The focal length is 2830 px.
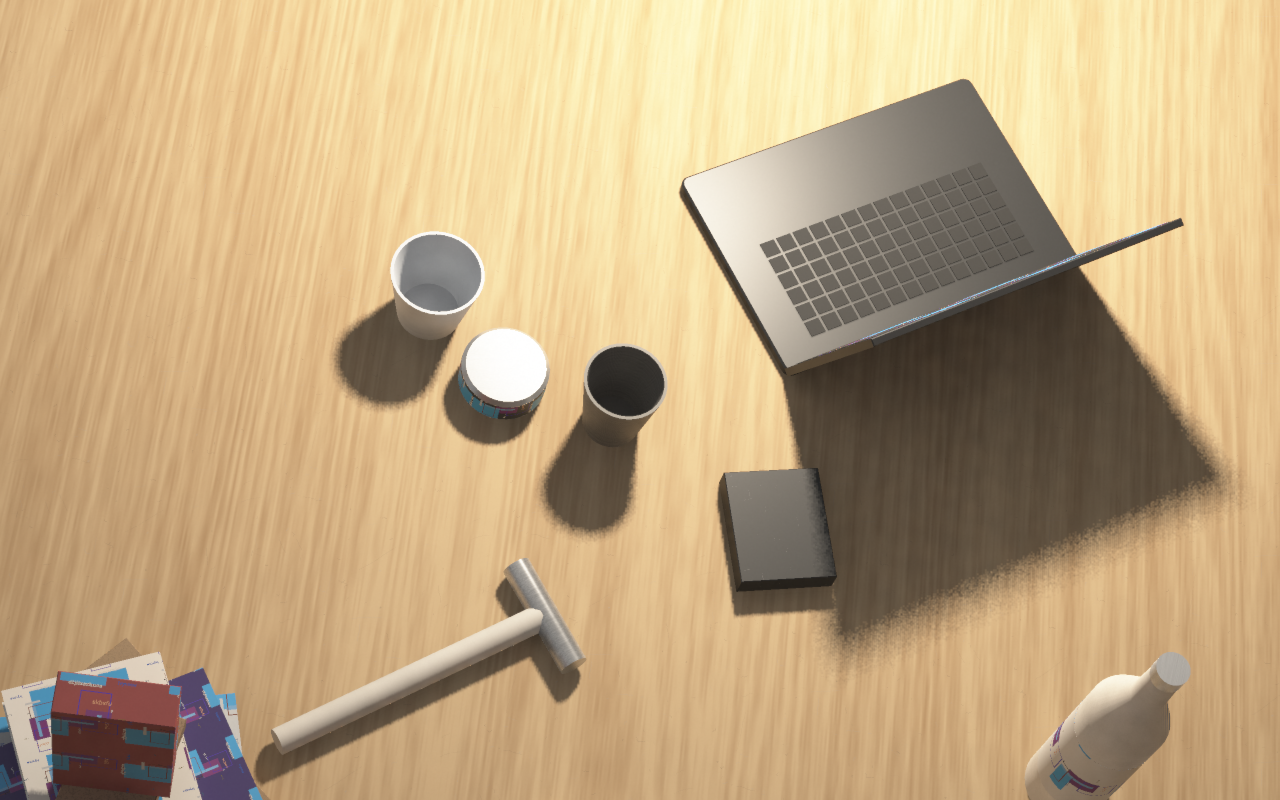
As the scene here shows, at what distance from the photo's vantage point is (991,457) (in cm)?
277.1

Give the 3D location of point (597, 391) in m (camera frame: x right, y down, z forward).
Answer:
(-0.041, -0.008, 2.708)

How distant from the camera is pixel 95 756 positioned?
2272mm

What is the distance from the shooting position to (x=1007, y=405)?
280.0cm

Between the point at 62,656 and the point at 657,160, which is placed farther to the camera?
the point at 657,160

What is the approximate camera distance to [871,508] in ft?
8.936

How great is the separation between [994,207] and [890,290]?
156mm

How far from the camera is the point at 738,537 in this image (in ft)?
8.721

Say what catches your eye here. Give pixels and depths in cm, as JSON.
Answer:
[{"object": "can", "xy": [503, 373], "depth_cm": 268.0}, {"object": "hammer", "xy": [447, 661], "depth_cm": 255.3}]

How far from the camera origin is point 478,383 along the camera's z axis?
2670 millimetres

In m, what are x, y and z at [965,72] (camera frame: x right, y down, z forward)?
(0.342, -0.344, 2.969)

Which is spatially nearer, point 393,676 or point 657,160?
point 393,676

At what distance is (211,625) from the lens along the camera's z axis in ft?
8.384

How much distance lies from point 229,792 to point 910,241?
90.7 cm

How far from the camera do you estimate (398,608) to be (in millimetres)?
2594

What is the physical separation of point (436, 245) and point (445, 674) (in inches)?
16.57

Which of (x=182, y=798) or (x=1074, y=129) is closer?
(x=182, y=798)

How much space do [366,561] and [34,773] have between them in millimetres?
388
